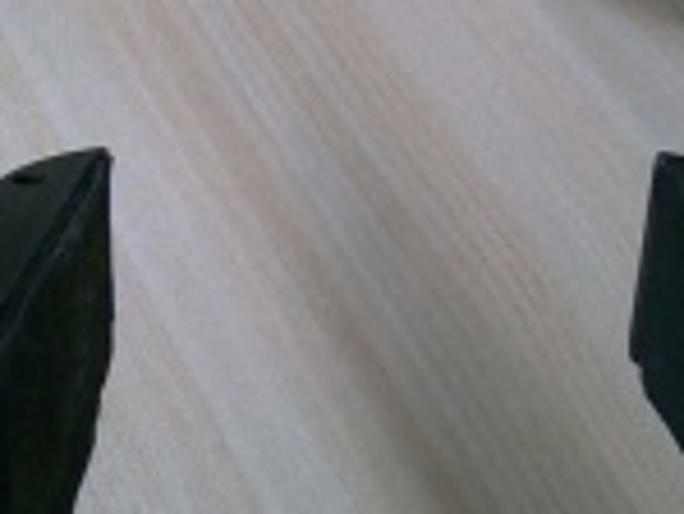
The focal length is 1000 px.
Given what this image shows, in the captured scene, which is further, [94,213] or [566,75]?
[566,75]

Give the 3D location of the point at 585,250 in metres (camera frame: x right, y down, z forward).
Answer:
(0.039, -0.002, 0.163)

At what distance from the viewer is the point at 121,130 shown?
0.175 meters

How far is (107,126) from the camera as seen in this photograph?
0.574 ft

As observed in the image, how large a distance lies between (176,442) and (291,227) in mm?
40

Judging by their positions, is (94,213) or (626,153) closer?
(94,213)

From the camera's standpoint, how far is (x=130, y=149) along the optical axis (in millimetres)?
174

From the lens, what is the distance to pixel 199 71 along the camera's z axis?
17.5cm

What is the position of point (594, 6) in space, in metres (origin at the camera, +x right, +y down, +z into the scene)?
(0.043, -0.043, 0.169)

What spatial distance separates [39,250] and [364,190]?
0.091 m

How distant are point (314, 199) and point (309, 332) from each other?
0.022 meters

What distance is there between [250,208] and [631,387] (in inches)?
2.63

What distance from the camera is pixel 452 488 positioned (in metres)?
0.159

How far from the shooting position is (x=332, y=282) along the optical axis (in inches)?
6.55

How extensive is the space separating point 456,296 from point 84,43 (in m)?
0.081

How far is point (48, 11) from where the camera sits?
18.0cm

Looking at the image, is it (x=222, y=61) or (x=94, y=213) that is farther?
(x=222, y=61)

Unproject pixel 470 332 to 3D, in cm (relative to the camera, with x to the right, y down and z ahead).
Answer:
(2.0, 1.2, 16.3)

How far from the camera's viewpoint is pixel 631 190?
164mm

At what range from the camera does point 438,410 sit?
161 mm

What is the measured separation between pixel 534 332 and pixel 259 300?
4.5cm
